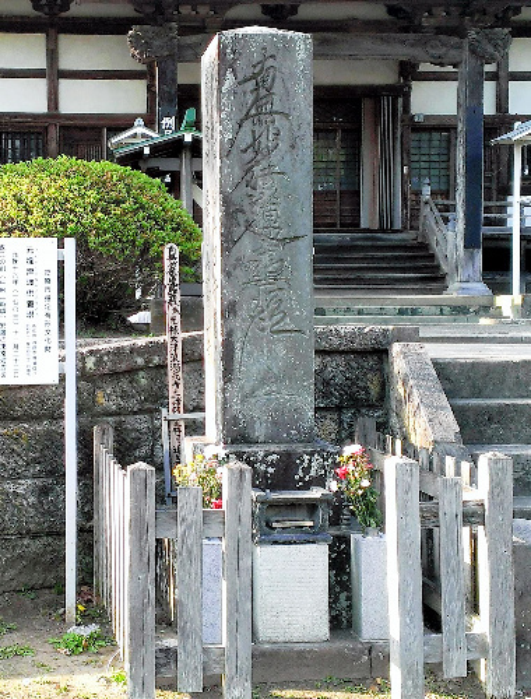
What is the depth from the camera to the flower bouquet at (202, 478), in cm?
579.3
